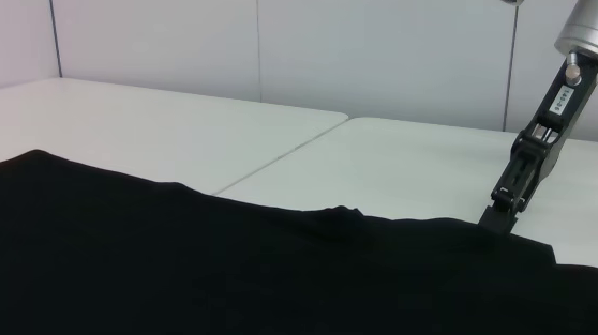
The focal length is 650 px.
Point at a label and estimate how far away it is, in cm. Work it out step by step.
Position in the image: (566, 92)
Edges: (555, 112), (568, 88)
Apparent size = √((568 − 555)² + (112 − 88)²) = 27 px
Real size ≈ 2.0 cm
Distance from the camera = focal length × real size ÷ apparent size = 650 × 2.0 ÷ 27 = 48.1 cm
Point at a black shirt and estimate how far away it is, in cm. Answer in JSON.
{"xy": [149, 303], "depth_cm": 44.0}
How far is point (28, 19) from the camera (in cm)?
104.8
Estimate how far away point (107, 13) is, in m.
1.044
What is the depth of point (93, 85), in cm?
107.1
